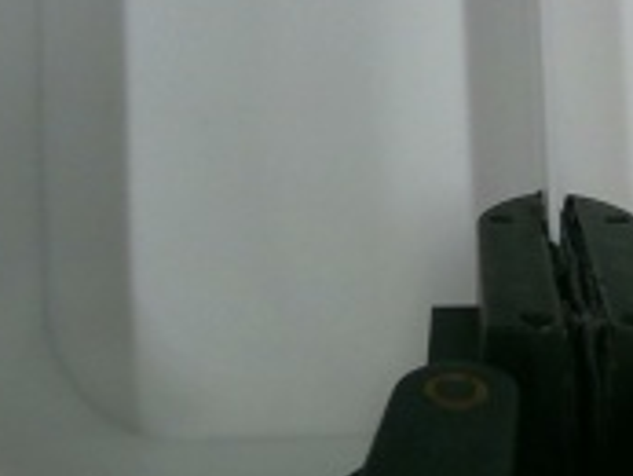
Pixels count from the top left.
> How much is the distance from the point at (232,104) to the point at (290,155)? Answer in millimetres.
20 mm.
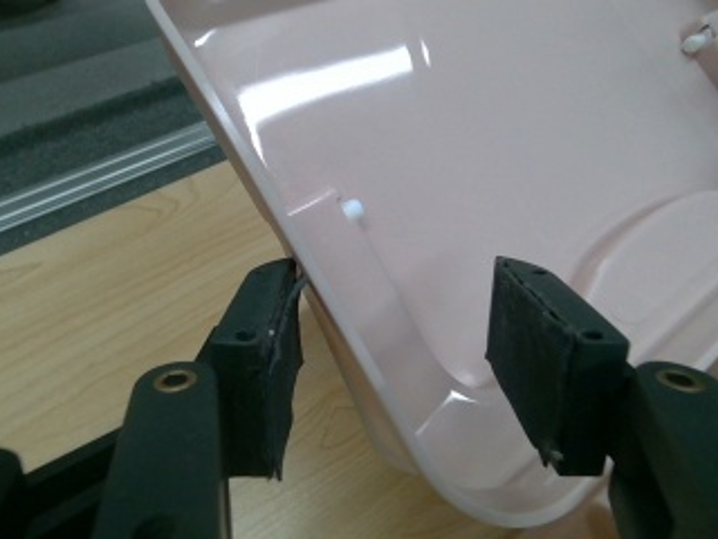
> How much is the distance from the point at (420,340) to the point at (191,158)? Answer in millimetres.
1106 mm.
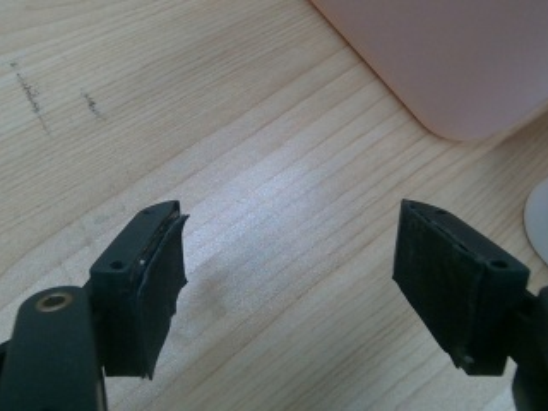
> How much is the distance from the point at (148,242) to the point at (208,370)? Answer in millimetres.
71 mm.
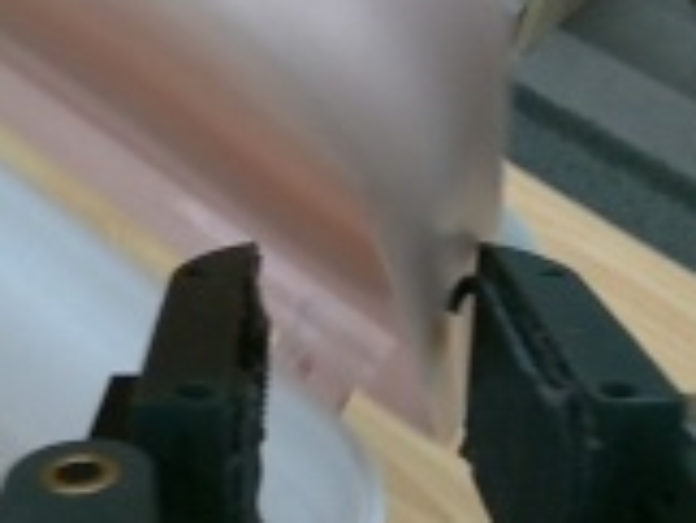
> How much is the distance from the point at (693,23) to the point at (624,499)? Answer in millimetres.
1873 mm.
